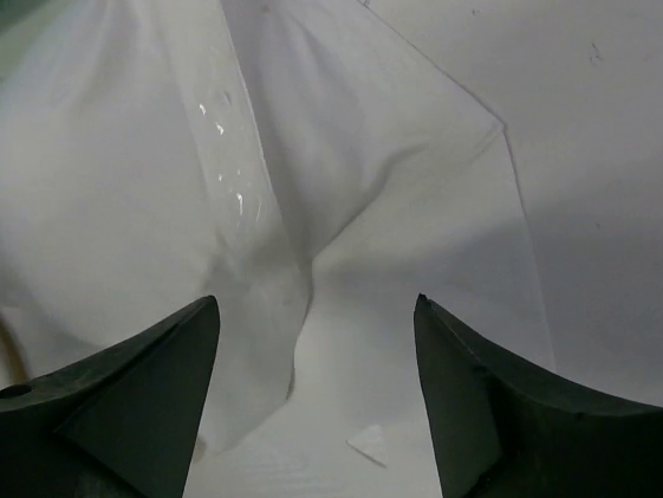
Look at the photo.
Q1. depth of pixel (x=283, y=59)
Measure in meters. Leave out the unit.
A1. 0.176

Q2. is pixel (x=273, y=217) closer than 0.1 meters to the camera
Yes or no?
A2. no

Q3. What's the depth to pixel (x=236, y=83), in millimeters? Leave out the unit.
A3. 179

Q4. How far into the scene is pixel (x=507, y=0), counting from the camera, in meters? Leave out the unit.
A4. 0.146

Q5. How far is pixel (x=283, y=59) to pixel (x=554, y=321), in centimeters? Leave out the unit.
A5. 13.5

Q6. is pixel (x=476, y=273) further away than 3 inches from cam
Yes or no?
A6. yes

